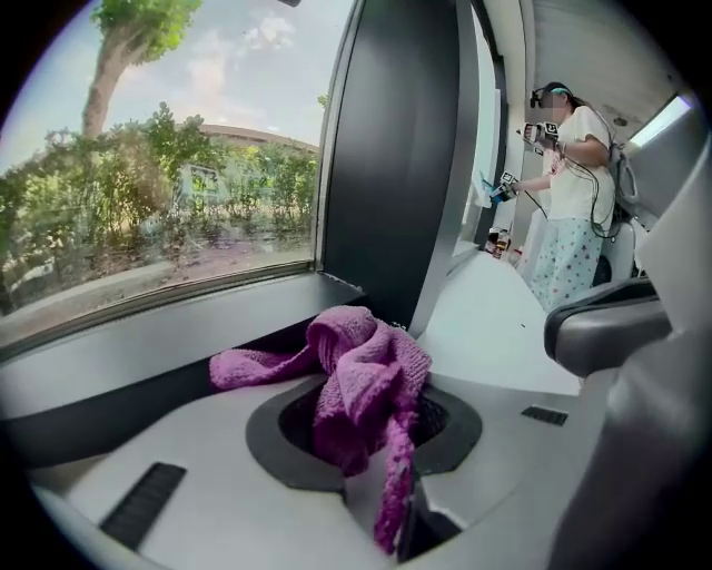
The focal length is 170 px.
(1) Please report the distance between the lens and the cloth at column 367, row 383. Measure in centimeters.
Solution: Estimated at 6.7 cm.
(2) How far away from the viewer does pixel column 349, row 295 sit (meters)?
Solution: The depth is 0.142 m.
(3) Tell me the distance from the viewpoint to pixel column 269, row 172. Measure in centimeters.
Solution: Somewhere near 12.7 cm.
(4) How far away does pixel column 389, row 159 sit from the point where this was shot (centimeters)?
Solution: Around 10.4 cm.
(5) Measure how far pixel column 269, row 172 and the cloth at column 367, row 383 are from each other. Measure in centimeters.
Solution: Roughly 18.0 cm in a straight line.
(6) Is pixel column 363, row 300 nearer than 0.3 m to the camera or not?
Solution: yes
